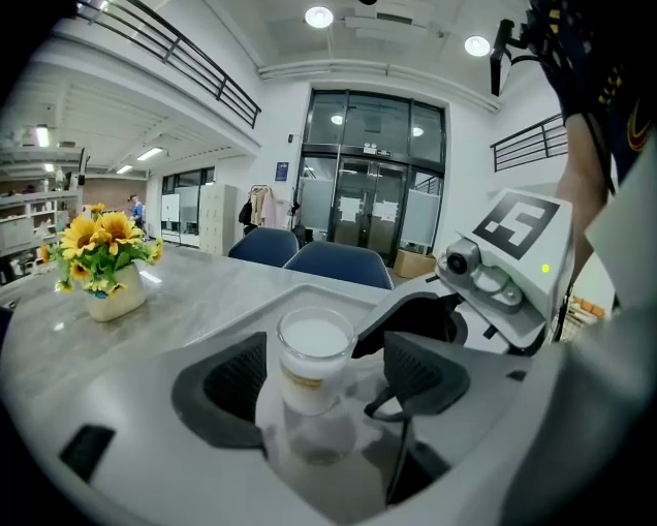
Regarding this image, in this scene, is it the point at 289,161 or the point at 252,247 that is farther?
the point at 289,161

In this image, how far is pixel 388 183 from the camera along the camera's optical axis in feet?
10.848

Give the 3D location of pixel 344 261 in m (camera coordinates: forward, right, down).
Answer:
(0.559, 0.058, -0.004)

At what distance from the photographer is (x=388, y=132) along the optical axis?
301.8 cm

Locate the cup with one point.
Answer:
(314, 353)

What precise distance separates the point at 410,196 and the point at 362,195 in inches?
46.72

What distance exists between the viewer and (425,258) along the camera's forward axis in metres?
3.026

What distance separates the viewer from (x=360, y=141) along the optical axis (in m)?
3.162

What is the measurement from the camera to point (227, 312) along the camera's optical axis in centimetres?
24.1

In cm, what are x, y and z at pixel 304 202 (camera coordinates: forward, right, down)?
(363.2, -59.4, -149.3)

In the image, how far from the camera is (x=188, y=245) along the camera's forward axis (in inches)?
155.34

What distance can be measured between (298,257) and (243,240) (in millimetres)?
475

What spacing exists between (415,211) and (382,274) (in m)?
3.683

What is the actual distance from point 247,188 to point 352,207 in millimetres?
2651

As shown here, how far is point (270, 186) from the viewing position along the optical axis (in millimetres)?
3319

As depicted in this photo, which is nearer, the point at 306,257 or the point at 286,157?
the point at 306,257

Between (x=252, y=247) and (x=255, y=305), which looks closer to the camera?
(x=255, y=305)

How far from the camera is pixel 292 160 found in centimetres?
313.5
